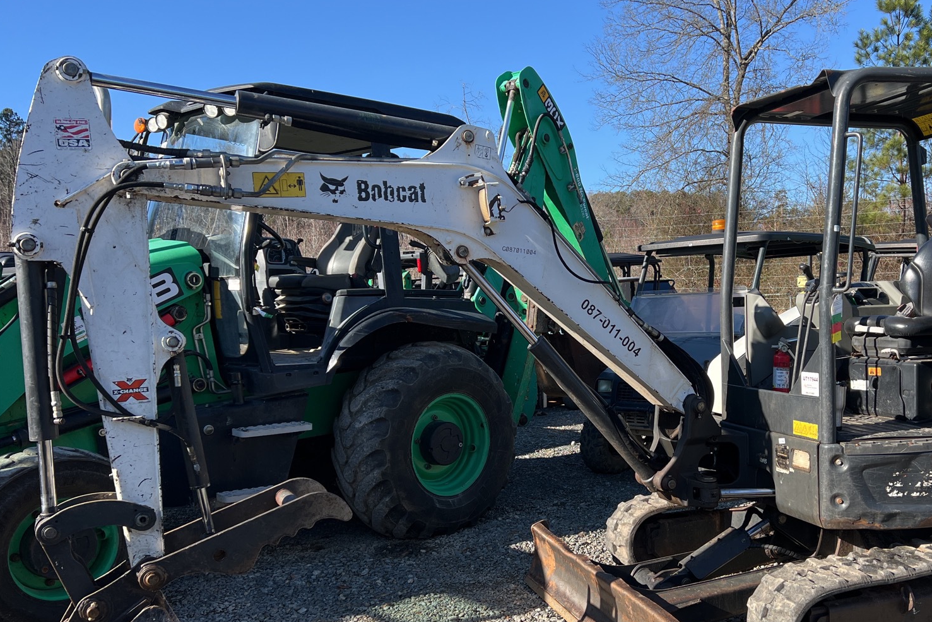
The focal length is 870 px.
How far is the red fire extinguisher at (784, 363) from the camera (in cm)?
421.1
